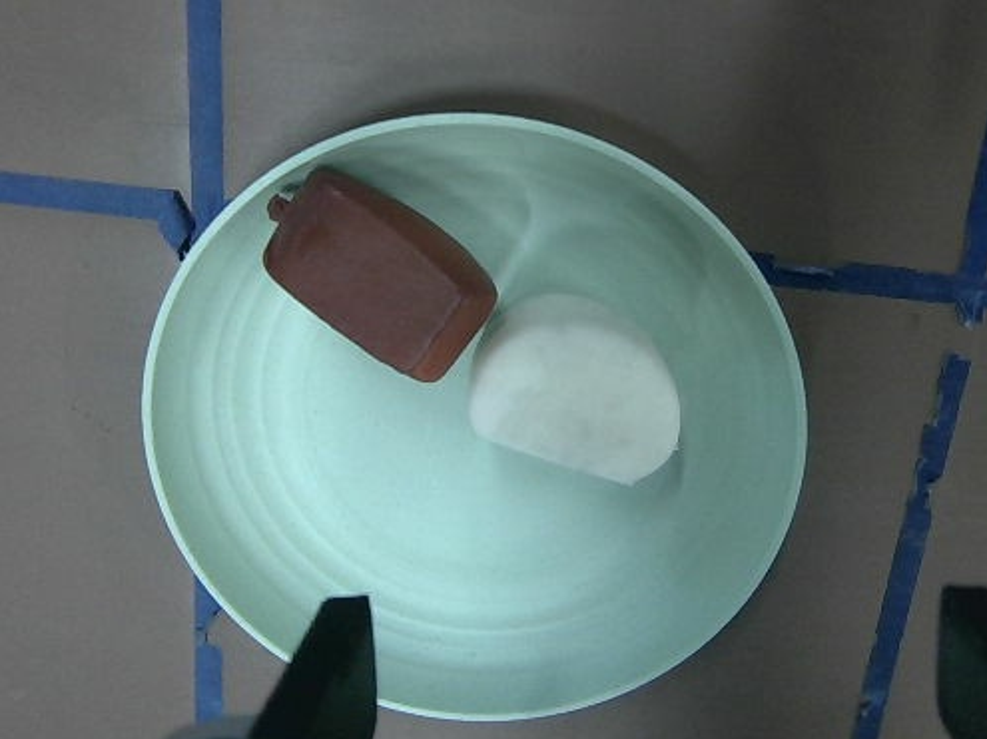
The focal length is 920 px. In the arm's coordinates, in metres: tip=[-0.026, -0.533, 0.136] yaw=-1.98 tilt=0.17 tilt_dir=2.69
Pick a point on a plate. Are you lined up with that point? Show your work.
Plate: at (535, 586)
Going straight down, the gripper lands at: (625, 393)
Error right in the picture ≈ -0.028 m
Error up in the picture ≈ -0.085 m
Picture right, in the arm's axes = (cos(yaw), sin(yaw)) = (cos(-1.98), sin(-1.98)) = (-0.398, -0.917)
Picture up, in the arm's axes = (-sin(yaw), cos(yaw)) = (0.917, -0.398)
Move = error right × picture right + error up × picture up = -0.028 × (-0.398, -0.917) + (-0.085) × (0.917, -0.398) = (-0.067, 0.060) m
New position = tip + move = (-0.026, -0.533) + (-0.067, 0.060) = (-0.093, -0.473) m
Length of the move = √((-0.067)² + 0.060²) = 0.090 m
Lined up (within 0.02 m)? 0.090 ≥ 0.02, so no
